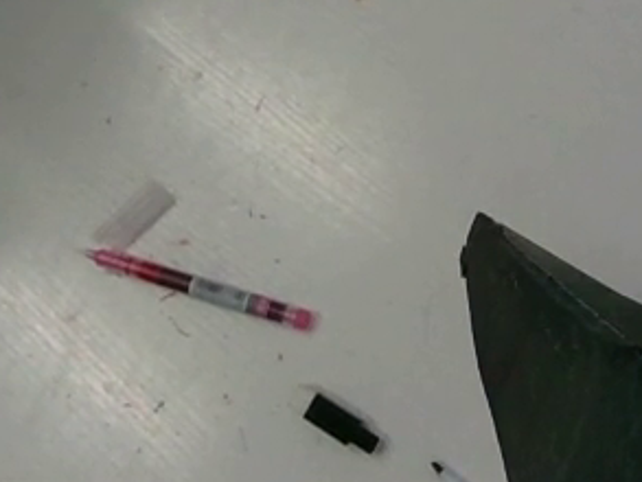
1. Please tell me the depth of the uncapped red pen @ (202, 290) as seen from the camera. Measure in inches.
around 16.3 in
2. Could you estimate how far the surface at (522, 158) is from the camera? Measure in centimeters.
around 40.5 cm
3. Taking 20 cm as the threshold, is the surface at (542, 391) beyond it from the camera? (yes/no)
no
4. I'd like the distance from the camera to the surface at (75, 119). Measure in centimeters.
around 44.5 cm
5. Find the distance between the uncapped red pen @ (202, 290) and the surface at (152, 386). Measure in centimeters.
around 5.3 cm
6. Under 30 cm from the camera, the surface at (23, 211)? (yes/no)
no
